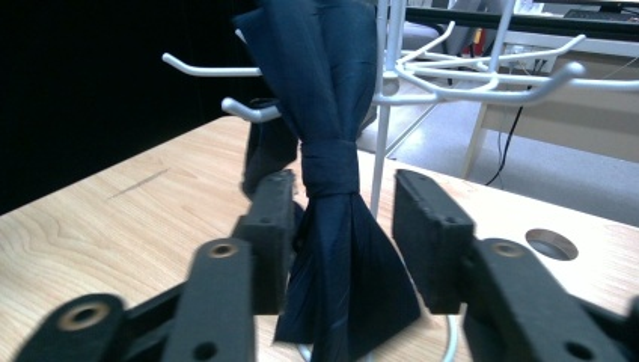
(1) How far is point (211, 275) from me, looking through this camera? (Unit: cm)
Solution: 6.1 centimeters
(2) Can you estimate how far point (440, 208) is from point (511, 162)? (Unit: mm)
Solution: 2100 millimeters
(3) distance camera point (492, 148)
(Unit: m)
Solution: 1.681 meters
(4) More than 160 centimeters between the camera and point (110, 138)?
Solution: no
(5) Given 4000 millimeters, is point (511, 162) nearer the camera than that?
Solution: yes
